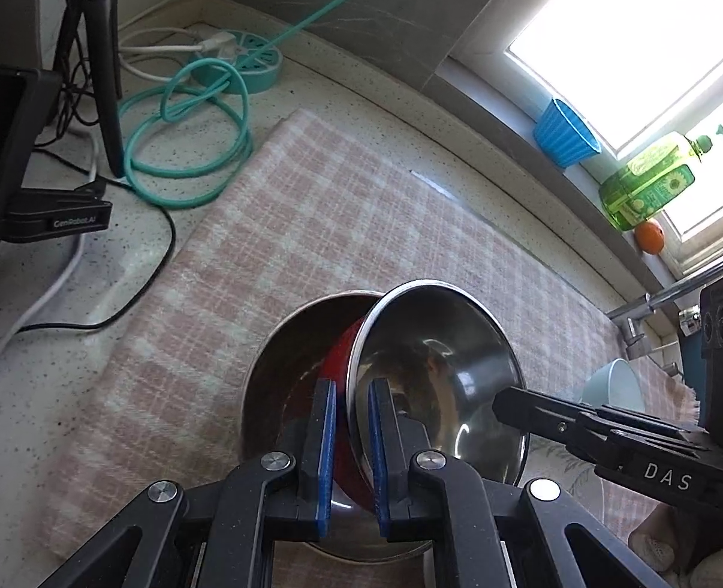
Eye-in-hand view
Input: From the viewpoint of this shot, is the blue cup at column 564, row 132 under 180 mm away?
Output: No
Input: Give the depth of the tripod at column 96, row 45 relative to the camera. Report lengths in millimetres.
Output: ~166 mm
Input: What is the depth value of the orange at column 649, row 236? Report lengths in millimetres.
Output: ~535 mm
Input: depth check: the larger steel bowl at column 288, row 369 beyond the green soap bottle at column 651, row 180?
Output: No
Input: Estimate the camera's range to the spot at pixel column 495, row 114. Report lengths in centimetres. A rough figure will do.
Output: ~46 cm
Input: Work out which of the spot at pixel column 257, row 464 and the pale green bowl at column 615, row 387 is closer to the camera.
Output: The spot at pixel column 257, row 464
